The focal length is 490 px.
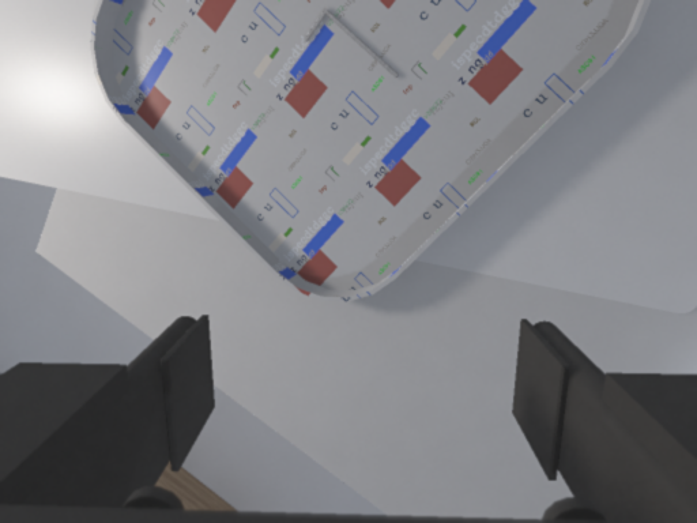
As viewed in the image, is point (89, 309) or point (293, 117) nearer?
point (293, 117)

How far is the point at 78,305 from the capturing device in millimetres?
1500

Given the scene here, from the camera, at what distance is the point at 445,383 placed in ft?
1.179

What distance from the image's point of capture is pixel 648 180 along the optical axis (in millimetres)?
292

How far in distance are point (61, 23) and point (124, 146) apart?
0.105 metres

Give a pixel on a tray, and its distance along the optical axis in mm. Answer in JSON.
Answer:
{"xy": [339, 121], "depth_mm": 335}

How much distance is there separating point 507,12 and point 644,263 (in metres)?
0.174

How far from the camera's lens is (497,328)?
1.112 ft

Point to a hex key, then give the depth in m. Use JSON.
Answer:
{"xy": [353, 36], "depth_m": 0.317}

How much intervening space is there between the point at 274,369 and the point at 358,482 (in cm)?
11.6

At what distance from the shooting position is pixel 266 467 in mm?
1430

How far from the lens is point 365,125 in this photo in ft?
1.083

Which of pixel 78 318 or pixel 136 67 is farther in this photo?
pixel 78 318

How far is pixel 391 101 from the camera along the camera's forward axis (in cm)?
32.2

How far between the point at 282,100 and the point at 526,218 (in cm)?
18.4

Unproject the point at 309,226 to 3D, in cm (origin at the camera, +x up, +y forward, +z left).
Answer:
(2.5, 35.9, 2.8)

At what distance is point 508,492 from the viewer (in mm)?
364

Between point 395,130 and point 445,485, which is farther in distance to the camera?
point 445,485

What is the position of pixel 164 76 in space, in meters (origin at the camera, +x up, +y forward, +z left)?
(0.138, 0.365, 0.138)
